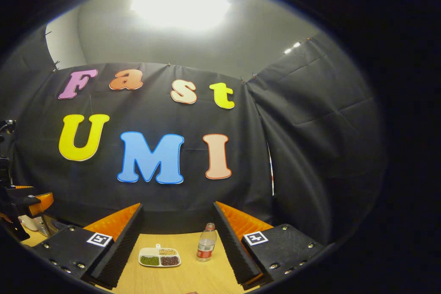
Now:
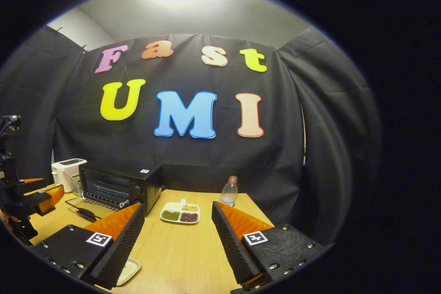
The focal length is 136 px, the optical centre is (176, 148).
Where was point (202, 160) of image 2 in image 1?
[170, 205]
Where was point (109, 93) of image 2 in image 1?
[70, 127]
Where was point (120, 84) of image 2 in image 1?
[81, 117]
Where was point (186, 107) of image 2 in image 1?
[152, 151]
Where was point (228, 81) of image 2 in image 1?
[196, 121]
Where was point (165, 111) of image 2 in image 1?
[130, 155]
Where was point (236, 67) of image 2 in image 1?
[204, 104]
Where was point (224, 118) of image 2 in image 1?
[191, 161]
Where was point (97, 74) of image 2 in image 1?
[60, 100]
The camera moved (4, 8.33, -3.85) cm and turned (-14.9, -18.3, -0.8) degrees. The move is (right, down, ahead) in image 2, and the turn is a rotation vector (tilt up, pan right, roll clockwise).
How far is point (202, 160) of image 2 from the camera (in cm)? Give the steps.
Match in image 1: (170, 205)
Lens distortion: too large to triangulate
Depth by eye ≈ 67.8 cm
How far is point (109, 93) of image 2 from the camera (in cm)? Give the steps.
Match in image 1: (70, 127)
Lens distortion: too large to triangulate
Depth by eye ≈ 69.9 cm
